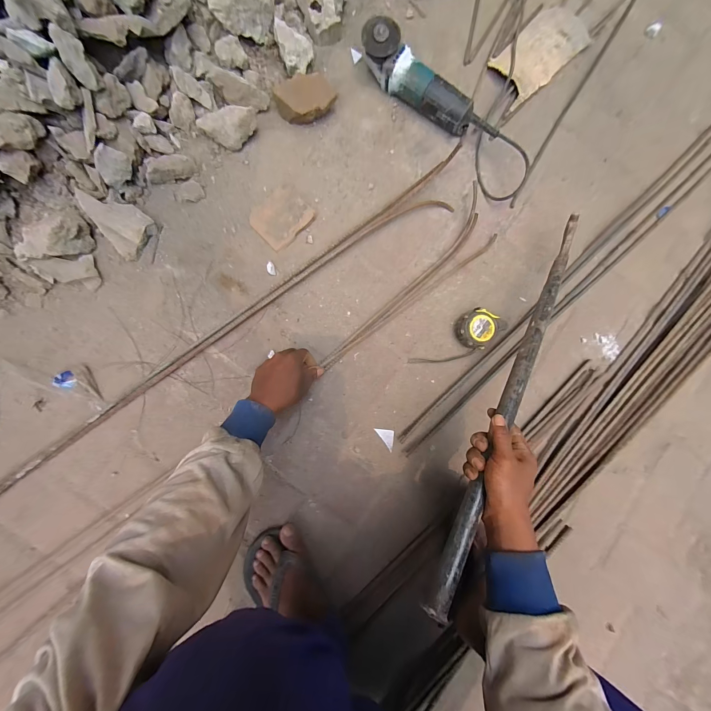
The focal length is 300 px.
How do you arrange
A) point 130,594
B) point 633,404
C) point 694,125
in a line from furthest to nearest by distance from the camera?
point 694,125
point 633,404
point 130,594

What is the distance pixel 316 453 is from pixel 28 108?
2.304 feet

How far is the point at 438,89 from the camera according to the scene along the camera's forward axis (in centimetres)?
58.7

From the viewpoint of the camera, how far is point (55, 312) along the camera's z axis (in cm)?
52.2

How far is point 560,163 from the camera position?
2.155 ft

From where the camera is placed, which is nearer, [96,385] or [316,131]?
[96,385]

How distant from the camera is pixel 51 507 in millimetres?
516

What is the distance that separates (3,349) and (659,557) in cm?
125.2

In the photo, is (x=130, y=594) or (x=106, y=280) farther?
(x=106, y=280)

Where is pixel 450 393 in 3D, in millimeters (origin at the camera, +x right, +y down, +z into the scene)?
(185, 73, 579)

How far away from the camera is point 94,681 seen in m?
0.18

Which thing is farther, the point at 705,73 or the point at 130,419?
the point at 705,73

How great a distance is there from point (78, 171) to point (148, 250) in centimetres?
15.9

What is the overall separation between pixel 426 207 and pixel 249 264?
14.99 inches

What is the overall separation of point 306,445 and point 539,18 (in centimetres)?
106.9

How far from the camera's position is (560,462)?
576 mm

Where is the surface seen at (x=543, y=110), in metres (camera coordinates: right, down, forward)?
(0.421, -0.548, 0.669)

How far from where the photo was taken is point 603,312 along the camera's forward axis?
0.63 metres

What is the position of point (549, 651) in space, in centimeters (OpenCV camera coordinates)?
(18.7, 28.6, 28.9)

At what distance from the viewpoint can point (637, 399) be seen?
594 mm

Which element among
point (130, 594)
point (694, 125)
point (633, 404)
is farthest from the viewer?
point (694, 125)

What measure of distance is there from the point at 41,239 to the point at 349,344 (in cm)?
55.2

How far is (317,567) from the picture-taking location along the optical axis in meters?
0.53
